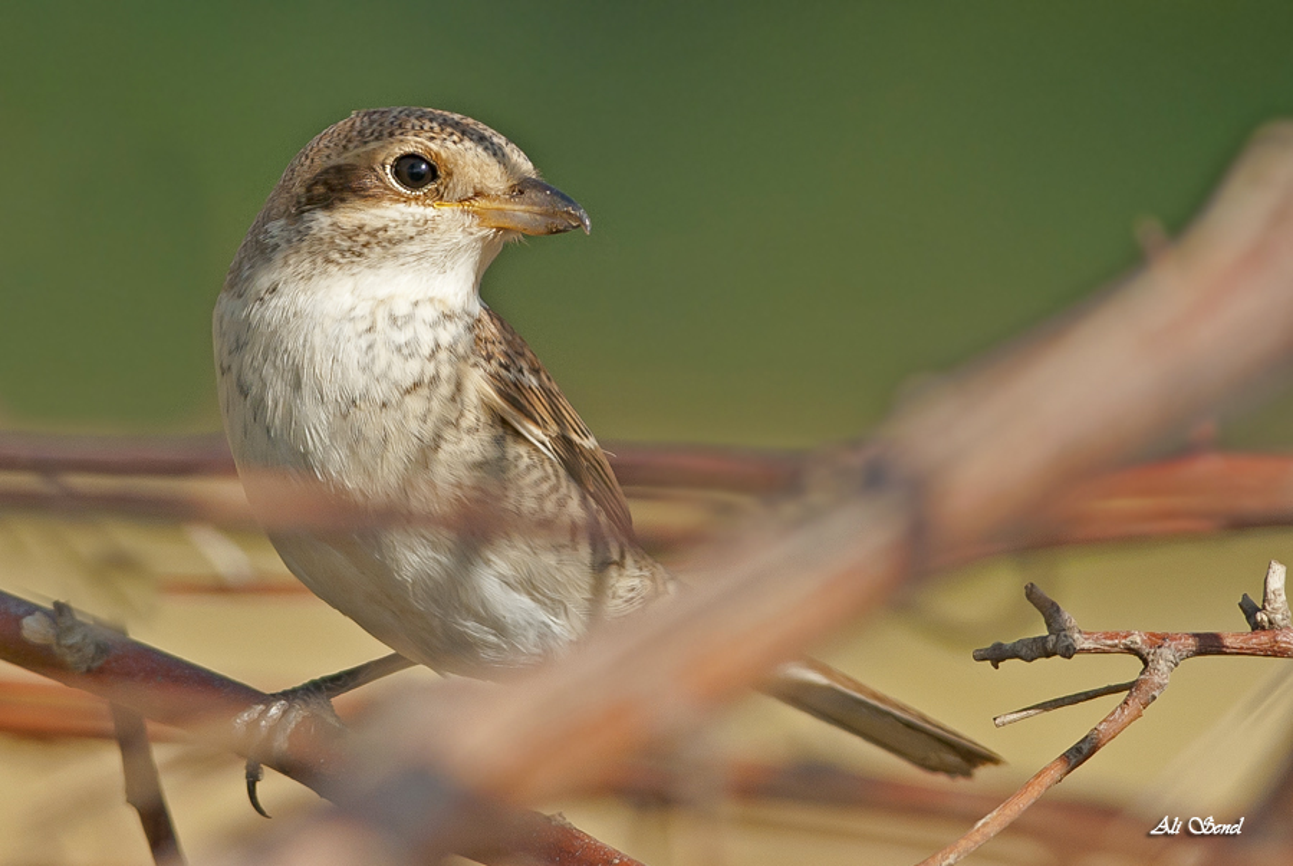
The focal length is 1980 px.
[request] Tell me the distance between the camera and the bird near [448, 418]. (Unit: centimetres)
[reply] Approximately 25.9 centimetres.
